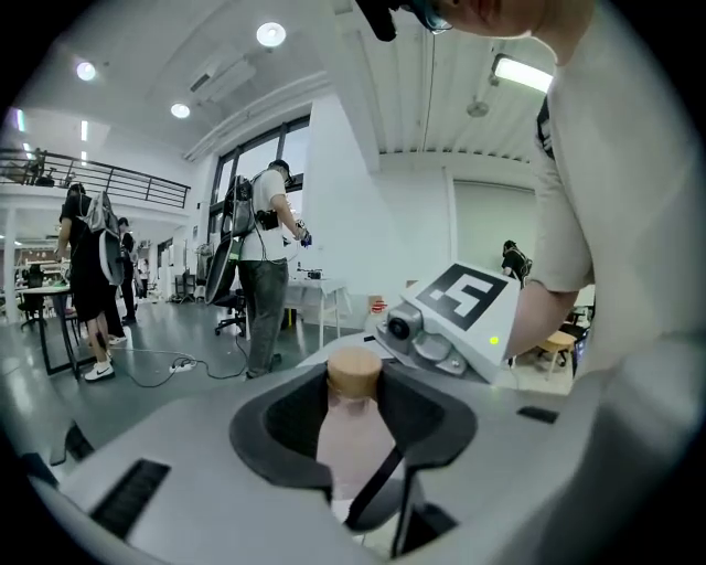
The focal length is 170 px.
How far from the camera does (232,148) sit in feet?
11.611

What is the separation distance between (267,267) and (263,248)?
5.11 inches

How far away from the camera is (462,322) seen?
0.325ft

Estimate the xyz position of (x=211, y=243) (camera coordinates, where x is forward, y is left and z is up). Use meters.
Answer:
(3.633, 3.772, 1.039)

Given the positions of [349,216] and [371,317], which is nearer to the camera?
[371,317]

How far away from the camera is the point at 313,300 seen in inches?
71.49

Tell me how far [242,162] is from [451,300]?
5.710 meters

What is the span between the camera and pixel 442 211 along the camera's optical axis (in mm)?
2197

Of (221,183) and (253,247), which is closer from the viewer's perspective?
(253,247)

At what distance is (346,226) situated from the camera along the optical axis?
2598 millimetres

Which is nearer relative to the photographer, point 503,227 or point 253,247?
point 253,247

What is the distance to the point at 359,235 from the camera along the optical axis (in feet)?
8.388

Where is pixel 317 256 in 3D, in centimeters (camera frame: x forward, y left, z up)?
(277.1, 59.1, 43.2)

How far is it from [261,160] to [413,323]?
502.5 cm

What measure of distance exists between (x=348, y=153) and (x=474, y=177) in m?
2.142

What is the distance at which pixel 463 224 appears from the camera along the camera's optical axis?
7.335 feet

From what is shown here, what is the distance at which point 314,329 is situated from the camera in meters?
2.432

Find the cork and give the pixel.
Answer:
(354,371)
